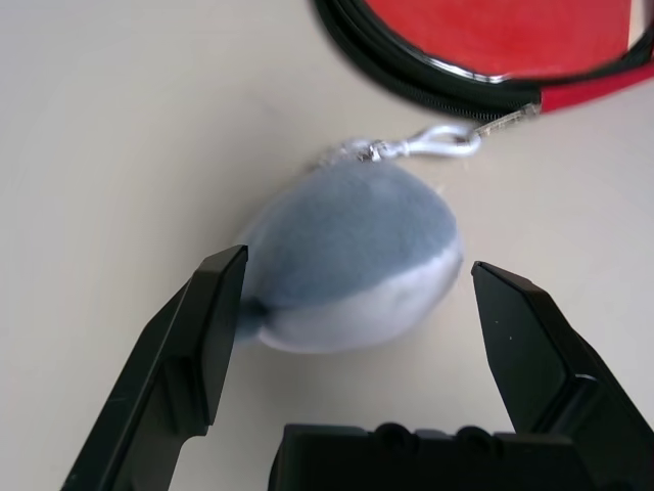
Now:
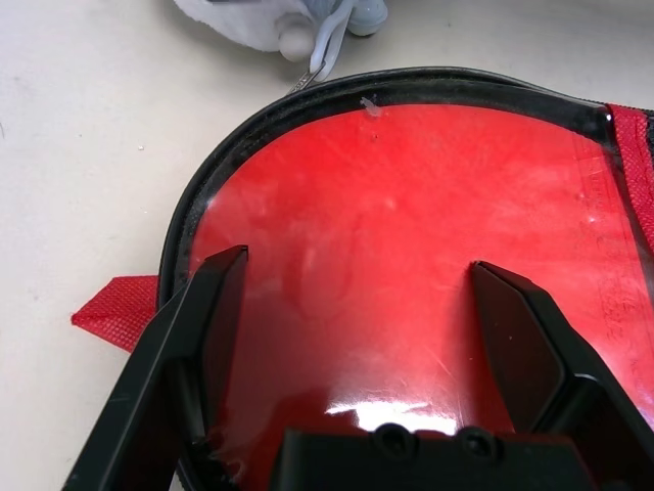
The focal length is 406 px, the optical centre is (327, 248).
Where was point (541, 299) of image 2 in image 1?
on the gripper
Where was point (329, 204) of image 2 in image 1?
out of view
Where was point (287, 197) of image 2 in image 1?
out of view
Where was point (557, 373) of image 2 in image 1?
on the gripper
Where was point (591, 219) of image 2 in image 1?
out of view
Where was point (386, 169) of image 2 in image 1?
out of view
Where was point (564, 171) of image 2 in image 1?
out of view
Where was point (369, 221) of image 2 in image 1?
out of view
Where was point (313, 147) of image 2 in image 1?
out of view
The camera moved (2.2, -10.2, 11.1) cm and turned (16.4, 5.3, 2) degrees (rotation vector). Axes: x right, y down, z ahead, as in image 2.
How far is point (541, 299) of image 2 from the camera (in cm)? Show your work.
Match in image 1: it moves with the camera, so can't triangulate
Estimated depth ≈ 9.8 cm
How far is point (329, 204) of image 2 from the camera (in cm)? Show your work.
Match in image 1: out of view, so can't triangulate
Estimated depth ≈ 13.8 cm
